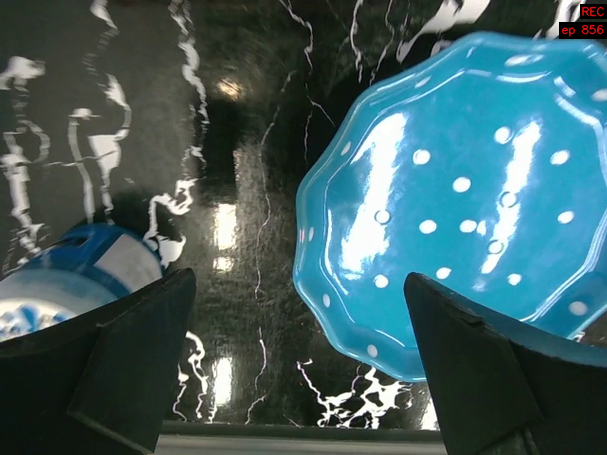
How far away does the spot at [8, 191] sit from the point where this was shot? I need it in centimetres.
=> 19.3
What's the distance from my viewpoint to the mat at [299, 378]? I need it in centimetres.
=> 25.8
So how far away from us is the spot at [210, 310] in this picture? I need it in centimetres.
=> 23.1
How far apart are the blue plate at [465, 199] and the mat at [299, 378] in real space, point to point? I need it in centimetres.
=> 16.2
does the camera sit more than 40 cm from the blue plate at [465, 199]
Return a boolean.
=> False
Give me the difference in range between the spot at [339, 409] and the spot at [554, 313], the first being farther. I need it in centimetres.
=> 4.4
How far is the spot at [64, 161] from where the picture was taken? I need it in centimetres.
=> 18.8
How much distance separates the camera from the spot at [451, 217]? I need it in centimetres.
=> 20.3
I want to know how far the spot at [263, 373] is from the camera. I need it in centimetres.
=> 25.4
